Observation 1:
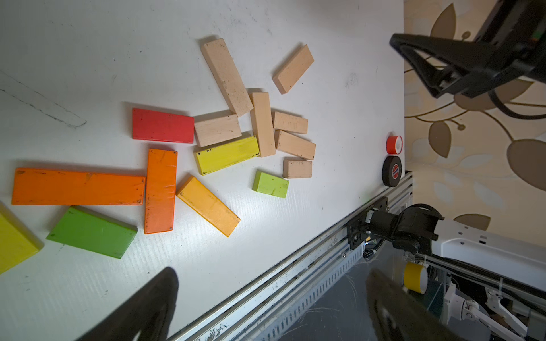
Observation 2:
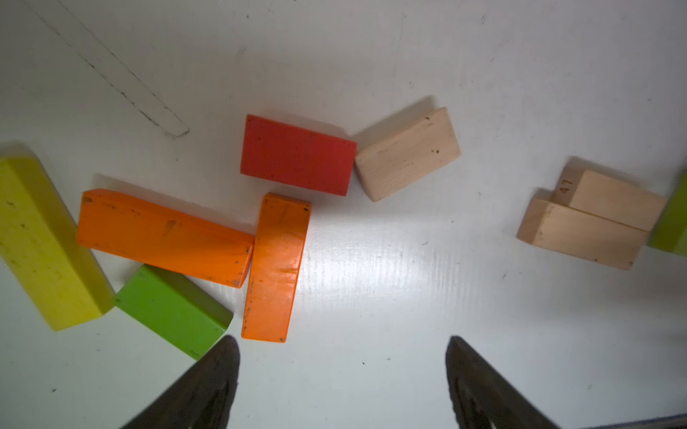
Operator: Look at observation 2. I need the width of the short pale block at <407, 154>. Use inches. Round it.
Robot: 1 in.
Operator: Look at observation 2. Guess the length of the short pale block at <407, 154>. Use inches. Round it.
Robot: 2 in.
